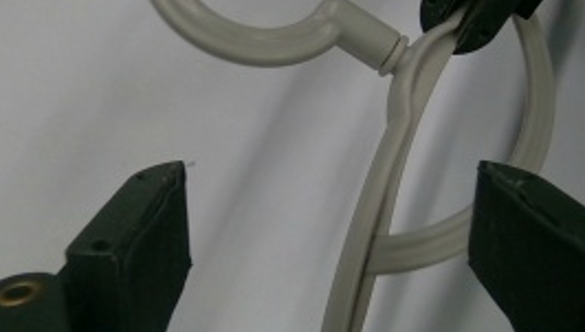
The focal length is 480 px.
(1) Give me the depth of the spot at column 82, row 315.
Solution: approx. 70 mm
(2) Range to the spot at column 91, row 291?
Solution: approx. 69 mm
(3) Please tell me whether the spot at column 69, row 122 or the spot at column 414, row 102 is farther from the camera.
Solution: the spot at column 69, row 122
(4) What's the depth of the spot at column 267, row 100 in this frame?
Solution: approx. 247 mm
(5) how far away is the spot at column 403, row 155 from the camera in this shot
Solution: approx. 134 mm
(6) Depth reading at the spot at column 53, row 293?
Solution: approx. 66 mm
